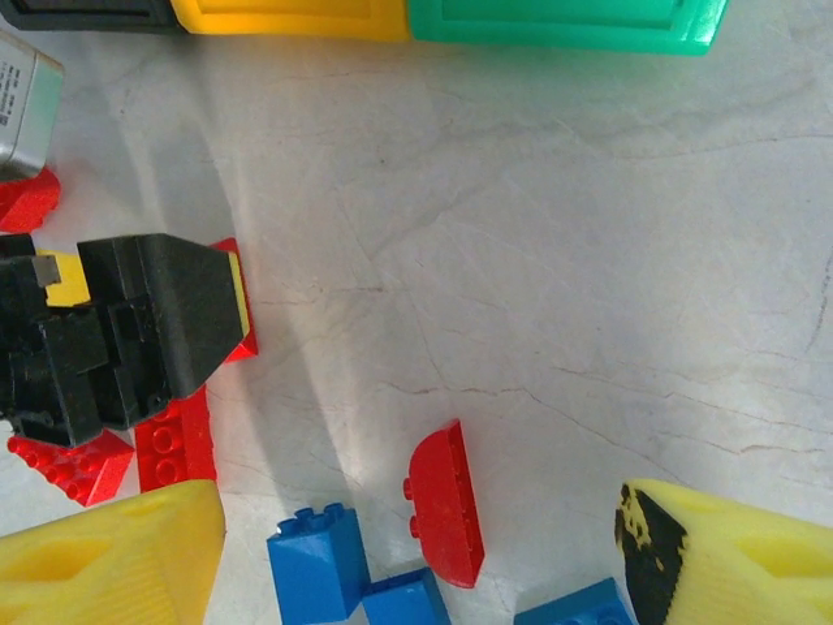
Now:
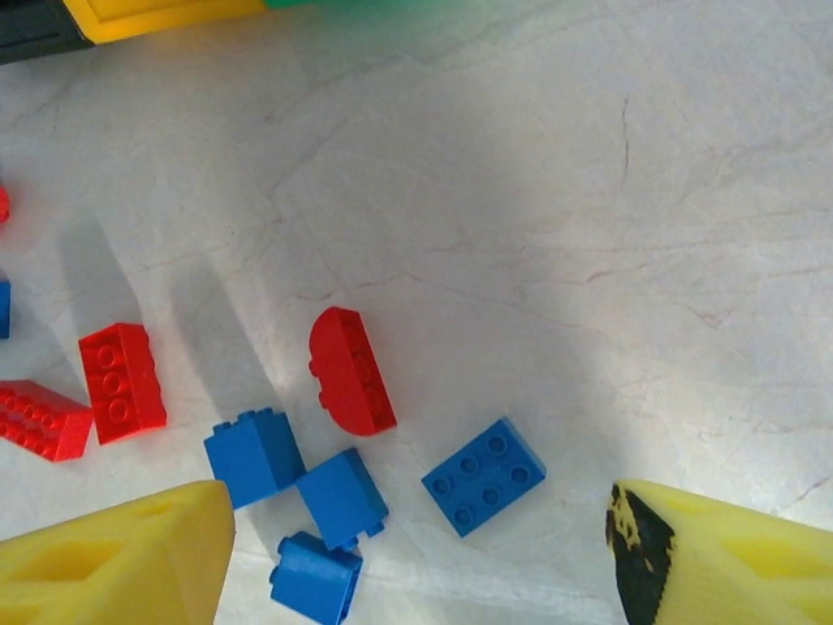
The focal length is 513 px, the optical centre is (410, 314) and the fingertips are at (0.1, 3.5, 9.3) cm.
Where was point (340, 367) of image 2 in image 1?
[441, 498]
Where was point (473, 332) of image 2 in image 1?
[591, 475]
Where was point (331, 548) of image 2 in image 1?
out of view
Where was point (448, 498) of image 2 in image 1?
out of view
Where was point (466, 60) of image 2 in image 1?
[641, 150]
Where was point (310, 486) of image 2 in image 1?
[379, 610]
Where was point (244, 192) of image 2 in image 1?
[341, 244]
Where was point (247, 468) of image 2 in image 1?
[315, 584]
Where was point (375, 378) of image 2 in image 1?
[470, 505]
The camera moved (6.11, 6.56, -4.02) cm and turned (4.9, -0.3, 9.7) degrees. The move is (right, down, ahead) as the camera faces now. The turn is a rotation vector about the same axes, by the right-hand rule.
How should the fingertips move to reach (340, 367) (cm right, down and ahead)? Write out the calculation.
In image 1: (441, 498)
Lens distortion: small
With the camera's turn undone = (441, 498) rotated by (-4.9, 0.3, -9.7) degrees = (480, 541)
Parallax in y = 541 − 367 = 174 px
Pixels from centre = 541 − 314 = 227 px
Depth = (focal length × move down − pixels from centre × move ahead) ÷ parallax = (513 × 6.56 − 227 × (-4.02)) ÷ 174 = (3365.28 − (-912.54)) ÷ 174 = 4277.82 ÷ 174 = 24.6 cm
Right of the camera = (x − centre x) × depth ÷ focal length = (340 − 410) × 24.6 ÷ 513 = -3.4 cm
Down from the camera = (y − centre y) × depth ÷ focal length = (367 − 314) × 24.6 ÷ 513 = 2.5 cm
Offset = (right, down, depth) − fingertips = (-3.4, 2.5, 24.6) − (0.1, 3.5, 9.3) = (-3.5, -1.0, 15.3) cm
Between the fingers? no
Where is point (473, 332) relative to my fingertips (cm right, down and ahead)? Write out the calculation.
In image 1: (591, 475)
Lens distortion: small
With the camera's turn undone = (591, 475) rotated by (-4.9, 0.3, -9.7) degrees = (628, 490)
Parallax in y = 490 − 332 = 158 px
Pixels from centre = 490 − 314 = 176 px
Depth = (focal length × move down − pixels from centre × move ahead) ÷ parallax = (513 × 6.56 − 176 × (-4.02)) ÷ 158 = (3365.28 − (-707.52)) ÷ 158 = 4072.8 ÷ 158 = 25.8 cm
Right of the camera = (x − centre x) × depth ÷ focal length = (473 − 410) × 25.8 ÷ 513 = 3.2 cm
Down from the camera = (y − centre y) × depth ÷ focal length = (332 − 314) × 25.8 ÷ 513 = 0.9 cm
Offset = (right, down, depth) − fingertips = (3.2, 0.9, 25.8) − (0.1, 3.5, 9.3) = (3.1, -2.6, 16.5) cm
Between the fingers? no
